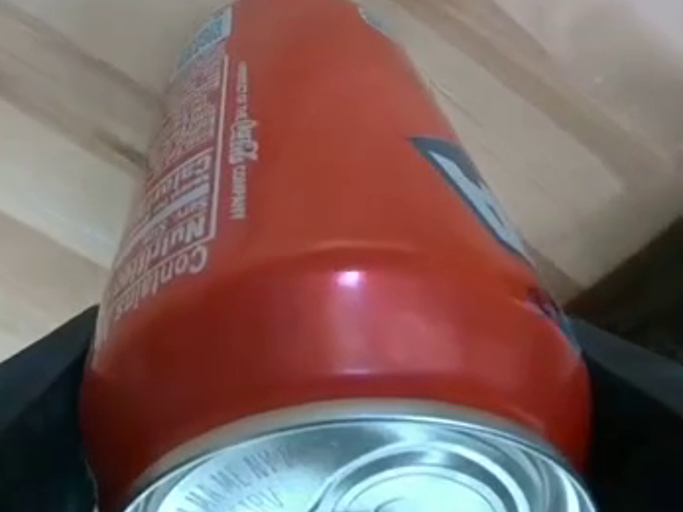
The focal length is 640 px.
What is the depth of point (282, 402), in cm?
6.5
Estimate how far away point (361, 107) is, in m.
0.100
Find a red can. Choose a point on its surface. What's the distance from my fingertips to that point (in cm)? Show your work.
Where the fingertips would meet: at (332, 341), depth ≈ 10.9 cm
Red can: at (335, 386), depth ≈ 6.5 cm
Ahead = object depth - fingertip depth = 6.5 - 10.9 = -4.4 cm
Right of the fingertips ≈ -0.4 cm
Down from the fingertips ≈ -0.3 cm
Total distance = √(ahead² + right² + down²) = √((-4.4)² + (-0.4)² + (-0.3)²) = 4.4 cm
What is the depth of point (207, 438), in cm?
6.6
